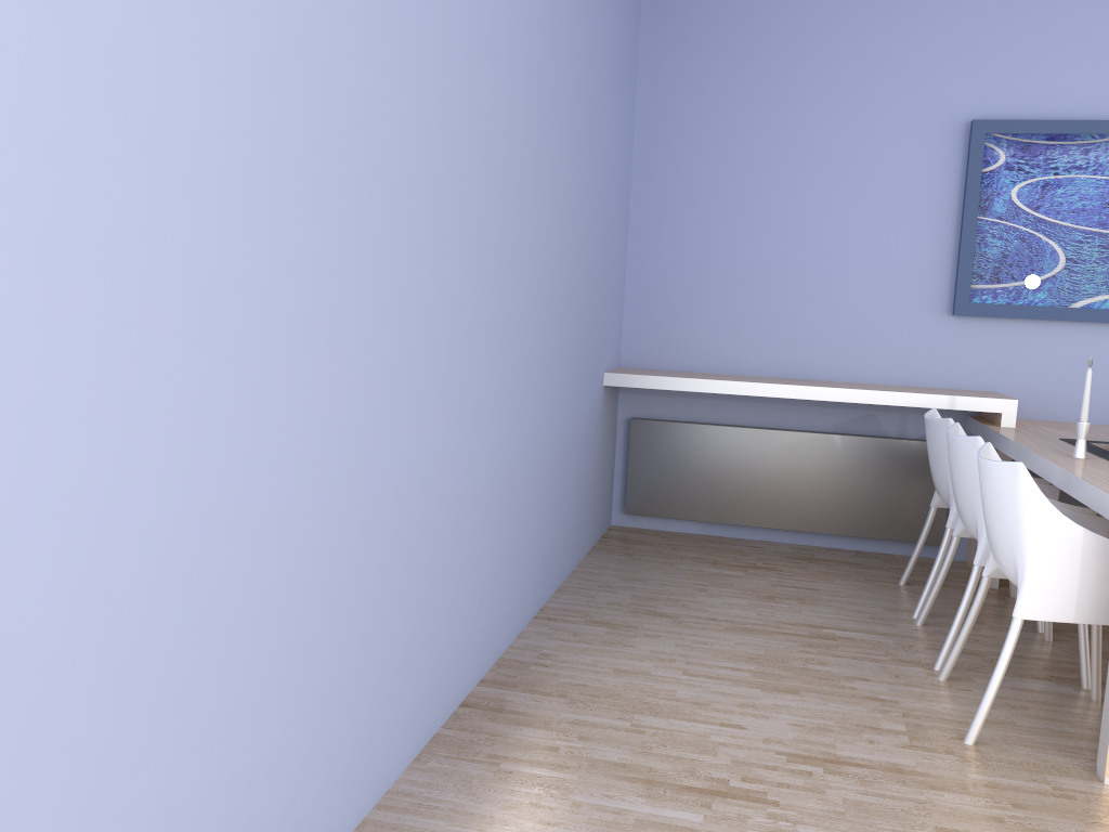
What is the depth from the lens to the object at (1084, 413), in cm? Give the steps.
Edges: (1091, 358), (1079, 458)
Real size across the line of sight ≈ 34.2 cm
Size in pixels = √((1091 - 1079)² + (458 - 358)²) = 101 px
Focal length ≈ 960 px
Depth = focal length × real size / size in pixels = 960 × 34.2 / 101 = 325.1 cm
